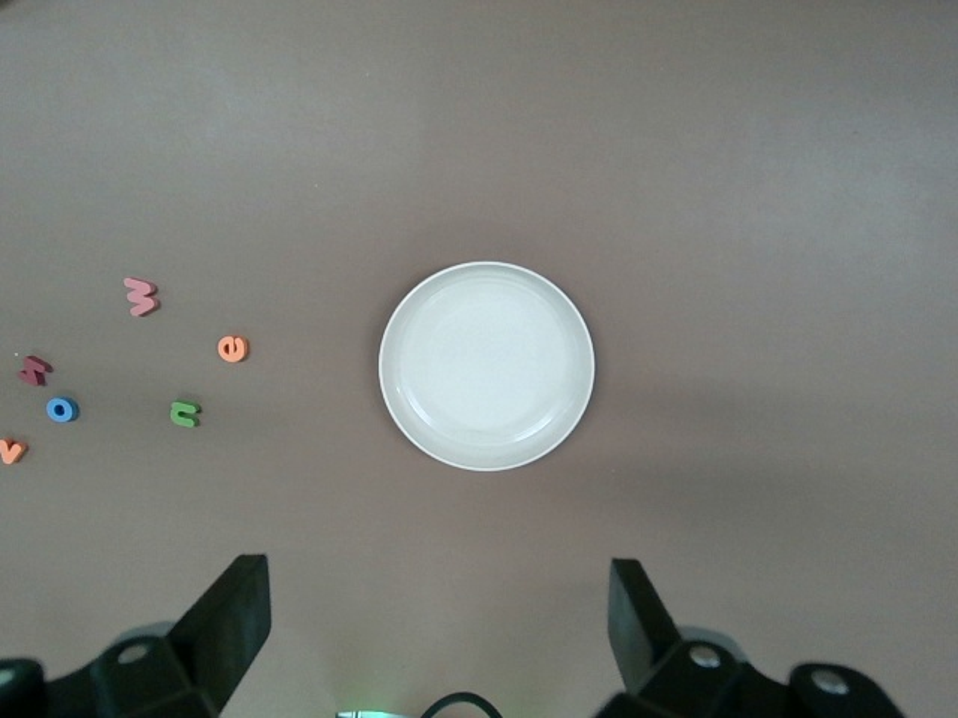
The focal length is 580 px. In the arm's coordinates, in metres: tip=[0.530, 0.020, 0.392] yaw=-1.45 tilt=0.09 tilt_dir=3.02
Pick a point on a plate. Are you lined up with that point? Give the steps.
Plate: pixel (487, 358)
Spot straight below the gripper: (475, 342)
Offset right in the picture ≈ 0.011 m
Offset up in the picture ≈ -0.015 m
Picture right, in the arm's axes = (cos(yaw), sin(yaw)) = (cos(-1.45), sin(-1.45)) = (0.121, -0.993)
Picture up, in the arm's axes = (-sin(yaw), cos(yaw)) = (0.993, 0.121)
Move = offset right × picture right + offset up × picture up = 0.011 × (0.121, -0.993) + (-0.015) × (0.993, 0.121) = (-0.014, -0.013) m
Target = tip + move = (0.530, 0.020) + (-0.014, -0.013) = (0.516, 0.007) m
Length of the move = √((-0.014)² + (-0.013)²) = 0.019 m
Lined up (within 0.02 m)? 0.019 < 0.02, so yes
